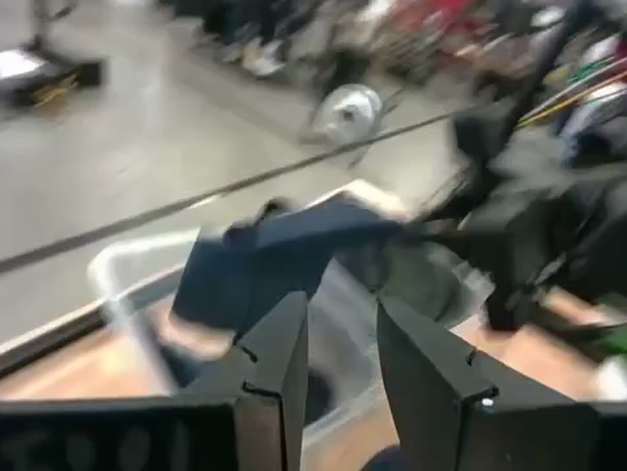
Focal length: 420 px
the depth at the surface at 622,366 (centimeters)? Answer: Looks like 60.2 centimeters.
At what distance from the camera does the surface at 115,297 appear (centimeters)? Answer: Around 36.4 centimeters.
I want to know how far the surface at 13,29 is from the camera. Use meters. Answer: Depth: 3.023 meters.
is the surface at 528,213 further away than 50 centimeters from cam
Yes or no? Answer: no
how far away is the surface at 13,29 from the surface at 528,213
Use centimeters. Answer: approx 389.1 centimeters
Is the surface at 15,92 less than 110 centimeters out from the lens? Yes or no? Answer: no
